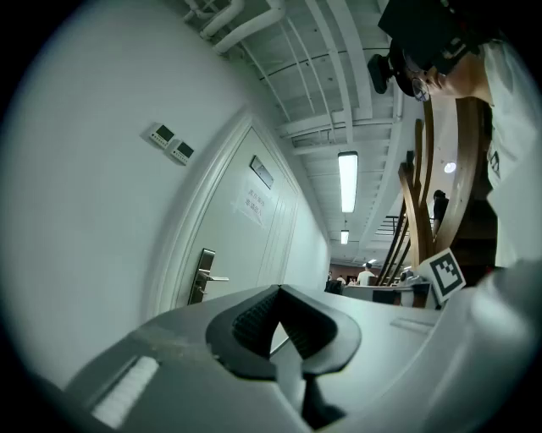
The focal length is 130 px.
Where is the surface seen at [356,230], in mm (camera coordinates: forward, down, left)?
(2954, 326, -2166)

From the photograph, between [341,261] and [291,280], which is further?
[341,261]

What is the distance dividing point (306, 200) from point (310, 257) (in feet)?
3.04

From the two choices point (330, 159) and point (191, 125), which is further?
point (330, 159)

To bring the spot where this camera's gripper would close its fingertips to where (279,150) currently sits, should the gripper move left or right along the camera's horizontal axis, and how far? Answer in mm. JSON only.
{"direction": "right", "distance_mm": 56}

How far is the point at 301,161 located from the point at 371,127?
2.969ft

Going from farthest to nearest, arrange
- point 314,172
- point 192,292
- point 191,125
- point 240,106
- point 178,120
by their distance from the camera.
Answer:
point 314,172, point 240,106, point 192,292, point 191,125, point 178,120

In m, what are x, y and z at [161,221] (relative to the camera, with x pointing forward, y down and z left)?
(0.406, 0.016, 0.436)

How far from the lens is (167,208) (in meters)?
0.42

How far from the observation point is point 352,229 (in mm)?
2968

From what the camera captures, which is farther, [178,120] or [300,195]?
[300,195]

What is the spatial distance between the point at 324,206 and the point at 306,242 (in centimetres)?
95.4

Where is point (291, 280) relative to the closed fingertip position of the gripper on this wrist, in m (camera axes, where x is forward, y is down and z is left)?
(1.333, 0.703, -0.217)

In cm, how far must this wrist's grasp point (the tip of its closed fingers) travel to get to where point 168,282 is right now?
59.1

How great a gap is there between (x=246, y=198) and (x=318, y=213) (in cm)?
184.1

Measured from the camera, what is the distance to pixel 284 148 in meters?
1.21

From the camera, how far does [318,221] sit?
2.35 meters

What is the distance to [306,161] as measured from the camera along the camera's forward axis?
1531 millimetres

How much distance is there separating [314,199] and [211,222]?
1859 mm

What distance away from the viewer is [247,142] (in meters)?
0.80

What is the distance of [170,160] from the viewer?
0.41 m

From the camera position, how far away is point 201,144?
521mm

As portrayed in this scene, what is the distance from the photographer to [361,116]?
0.81m

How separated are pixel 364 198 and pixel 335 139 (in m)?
1.34

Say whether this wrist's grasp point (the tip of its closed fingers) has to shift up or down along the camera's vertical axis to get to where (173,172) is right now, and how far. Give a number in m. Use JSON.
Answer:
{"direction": "up", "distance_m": 0.243}

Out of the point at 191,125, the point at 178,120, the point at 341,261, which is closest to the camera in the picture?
the point at 178,120

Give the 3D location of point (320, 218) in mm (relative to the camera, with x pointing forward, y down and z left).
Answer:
(2480, 15, -954)
